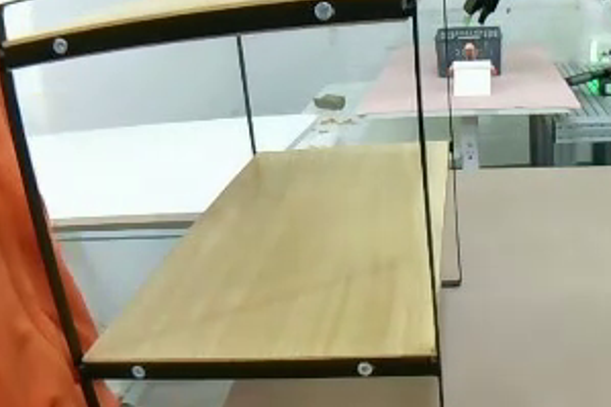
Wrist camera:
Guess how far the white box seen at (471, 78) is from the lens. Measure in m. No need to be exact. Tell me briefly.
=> It's roughly 2.11 m from the lens.
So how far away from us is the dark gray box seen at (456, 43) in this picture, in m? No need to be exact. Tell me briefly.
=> Its depth is about 2.16 m.
